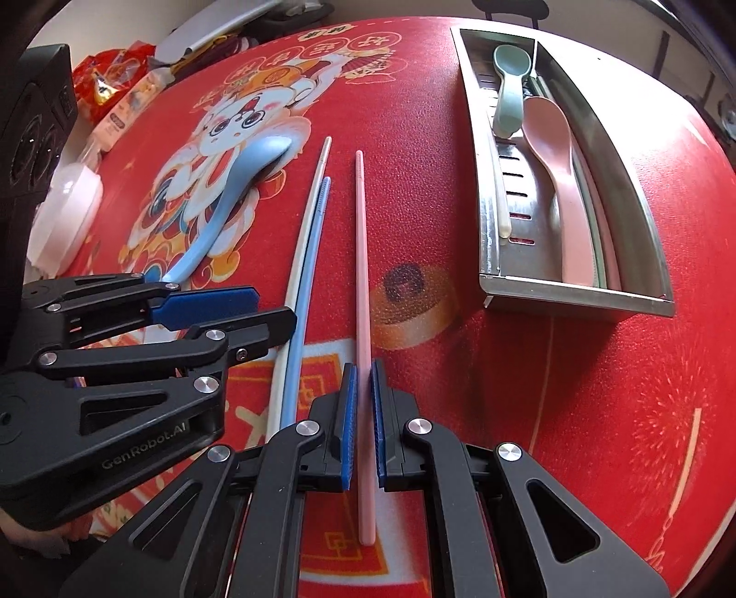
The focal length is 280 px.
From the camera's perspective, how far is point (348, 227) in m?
0.157

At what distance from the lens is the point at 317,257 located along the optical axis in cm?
15.5

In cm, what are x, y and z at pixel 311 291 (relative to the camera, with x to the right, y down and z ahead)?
(-2.7, -0.7, 14.9)

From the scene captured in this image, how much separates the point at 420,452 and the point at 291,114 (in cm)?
27.4

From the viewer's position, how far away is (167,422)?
5.1cm

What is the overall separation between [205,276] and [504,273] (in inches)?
7.25

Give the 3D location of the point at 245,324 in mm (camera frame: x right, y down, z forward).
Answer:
(-48, 8, 110)

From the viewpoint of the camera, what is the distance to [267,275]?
16.0 cm

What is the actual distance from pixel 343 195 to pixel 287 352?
0.099 metres

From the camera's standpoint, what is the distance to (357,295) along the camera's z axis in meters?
0.140

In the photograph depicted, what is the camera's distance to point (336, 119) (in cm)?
19.6

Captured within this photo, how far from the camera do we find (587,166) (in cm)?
12.7

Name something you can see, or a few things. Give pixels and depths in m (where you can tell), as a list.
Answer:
- pink chopstick [361, 258]: 0.145 m
- black speaker [37, 129]
- green spoon [508, 92]: 0.135 m
- white chopstick [306, 230]: 0.159 m
- pink spoon [557, 157]: 0.126 m
- pale chopstick [502, 193]: 0.134 m

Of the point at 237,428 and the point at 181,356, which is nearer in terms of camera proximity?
the point at 181,356

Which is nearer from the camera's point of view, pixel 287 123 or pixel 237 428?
pixel 237 428

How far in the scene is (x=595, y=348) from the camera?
0.344 feet

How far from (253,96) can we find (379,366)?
0.338 metres

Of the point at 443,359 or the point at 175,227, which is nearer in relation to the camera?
the point at 443,359
